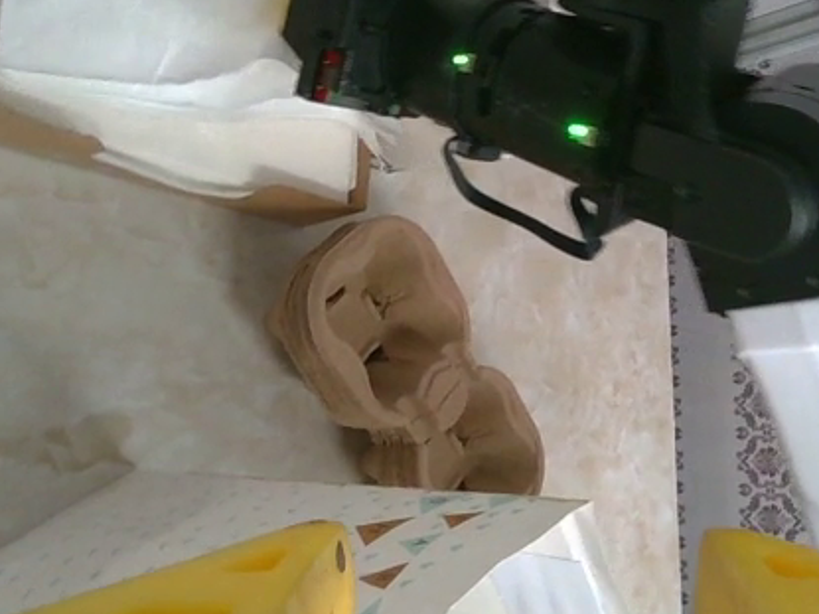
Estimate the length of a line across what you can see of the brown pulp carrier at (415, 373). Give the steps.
Real size ~ 9.6 cm
Edges: (332, 420), (470, 343)
Size in the image = sqrt((470 - 332)**2 + (420 - 343)**2) = 158 px
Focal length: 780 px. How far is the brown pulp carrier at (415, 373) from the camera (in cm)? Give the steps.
Distance = focal length * real size / size in the image = 780 * 9.6 / 158 = 47.4 cm
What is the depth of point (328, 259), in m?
0.398
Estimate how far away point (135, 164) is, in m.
0.354
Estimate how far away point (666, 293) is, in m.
0.834
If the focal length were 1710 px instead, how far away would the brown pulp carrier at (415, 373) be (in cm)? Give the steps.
Distance = focal length * real size / size in the image = 1710 * 9.6 / 158 = 103.9 cm
